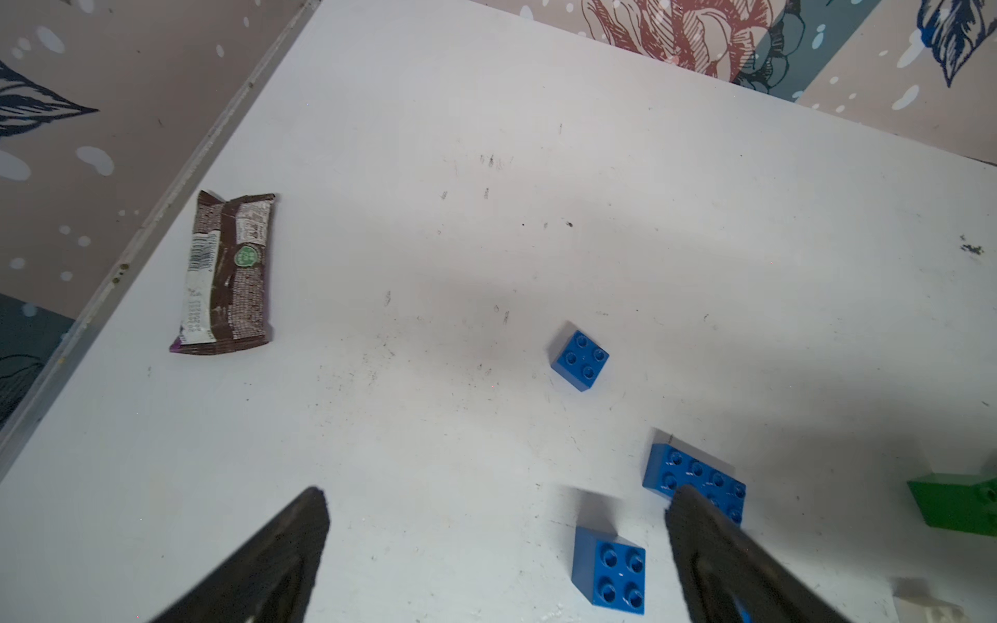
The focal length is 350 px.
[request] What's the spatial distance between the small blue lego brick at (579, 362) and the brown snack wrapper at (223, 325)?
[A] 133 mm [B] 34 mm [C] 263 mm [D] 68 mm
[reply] C
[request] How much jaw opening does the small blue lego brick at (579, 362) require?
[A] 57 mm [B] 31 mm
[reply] B
